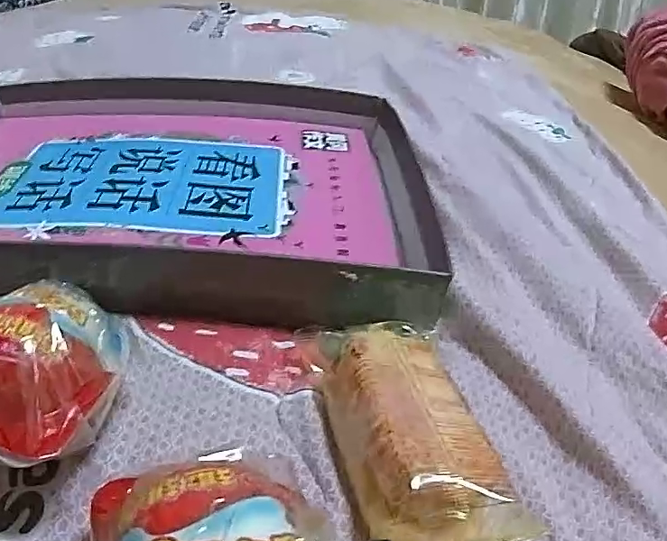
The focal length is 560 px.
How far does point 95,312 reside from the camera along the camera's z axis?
0.154 meters

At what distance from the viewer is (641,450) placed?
0.193 meters

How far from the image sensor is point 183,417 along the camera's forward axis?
17.3 centimetres

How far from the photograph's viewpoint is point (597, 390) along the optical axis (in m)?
0.218

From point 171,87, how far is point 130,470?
1.036ft

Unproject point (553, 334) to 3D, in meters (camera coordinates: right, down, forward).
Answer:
(0.105, 0.024, 0.247)

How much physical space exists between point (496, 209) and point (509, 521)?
9.11 inches

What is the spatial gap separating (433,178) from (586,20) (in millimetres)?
2736

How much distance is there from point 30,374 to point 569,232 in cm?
32.3

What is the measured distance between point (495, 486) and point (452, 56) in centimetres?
66.2

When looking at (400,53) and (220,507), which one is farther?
(400,53)

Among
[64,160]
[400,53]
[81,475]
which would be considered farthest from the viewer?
[400,53]

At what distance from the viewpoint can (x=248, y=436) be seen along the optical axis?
0.170 meters

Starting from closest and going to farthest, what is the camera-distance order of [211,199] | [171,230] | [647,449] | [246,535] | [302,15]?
[246,535] → [647,449] → [171,230] → [211,199] → [302,15]

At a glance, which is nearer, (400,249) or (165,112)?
(400,249)

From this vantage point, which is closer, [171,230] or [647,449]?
[647,449]

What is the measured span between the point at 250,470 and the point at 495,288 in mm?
190

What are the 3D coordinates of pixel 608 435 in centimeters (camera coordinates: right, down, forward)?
(11.2, 5.6, 19.5)

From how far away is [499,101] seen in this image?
0.548 m

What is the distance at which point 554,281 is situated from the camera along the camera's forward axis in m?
0.285

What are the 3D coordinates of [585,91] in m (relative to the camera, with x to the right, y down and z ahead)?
(0.421, -0.308, 0.813)

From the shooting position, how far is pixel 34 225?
0.850ft

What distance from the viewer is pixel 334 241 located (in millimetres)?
278
